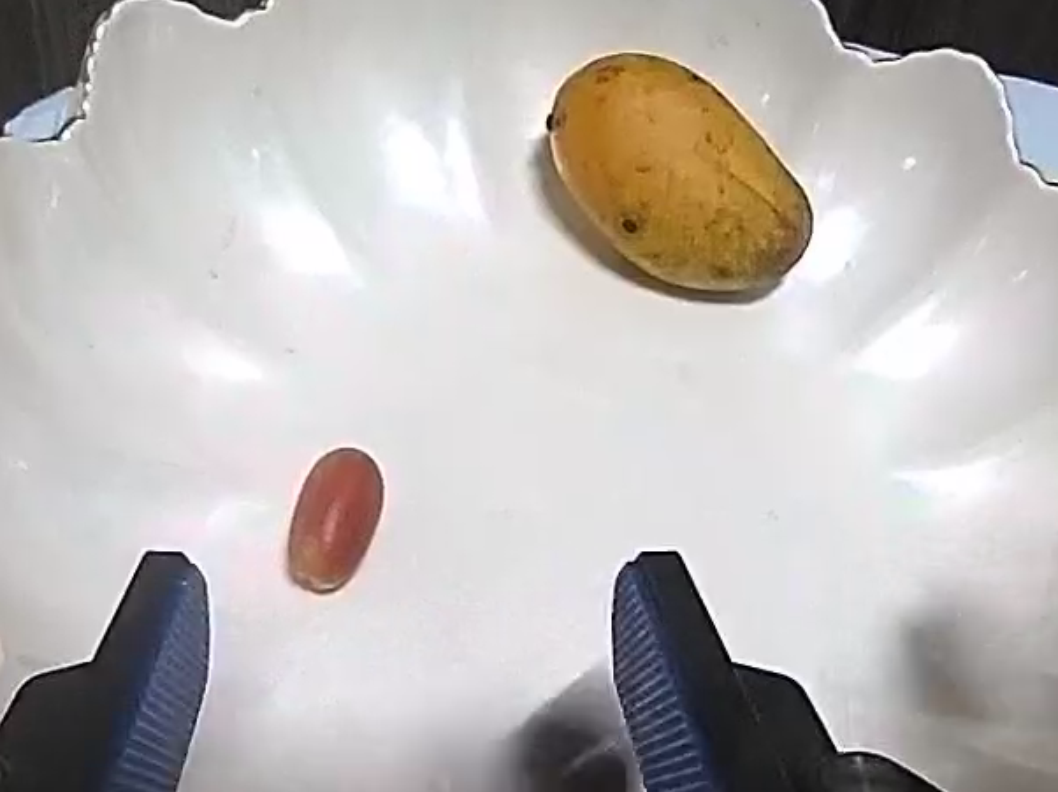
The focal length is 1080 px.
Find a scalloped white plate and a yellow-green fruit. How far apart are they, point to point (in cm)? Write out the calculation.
Scalloped white plate: pixel (290, 239), depth ≈ 26.4 cm
Yellow-green fruit: pixel (661, 160), depth ≈ 26.0 cm
Offset across the image ≈ 9.3 cm
Depth offset = 26.4 − 26.0 = 0.4 cm
Total distance = √(offset across the image² + depth offset²) = √(9.3² + 0.4²) = 9.3 cm
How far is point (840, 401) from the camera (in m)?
0.261
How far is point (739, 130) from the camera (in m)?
0.265
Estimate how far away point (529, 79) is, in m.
0.287
